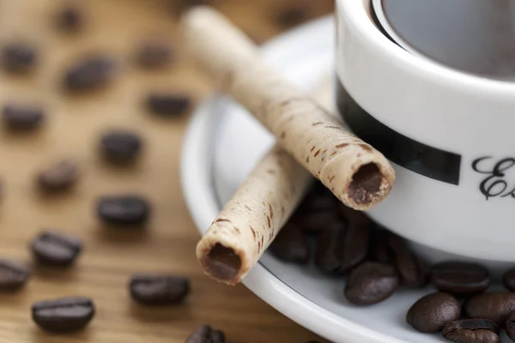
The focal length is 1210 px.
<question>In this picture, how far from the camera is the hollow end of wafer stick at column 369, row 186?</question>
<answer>About 229 mm.</answer>
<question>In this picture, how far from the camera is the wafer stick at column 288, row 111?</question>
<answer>About 253 mm.</answer>
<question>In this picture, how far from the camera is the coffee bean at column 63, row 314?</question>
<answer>About 258 mm.</answer>
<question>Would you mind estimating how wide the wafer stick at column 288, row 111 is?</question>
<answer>About 10 mm.</answer>
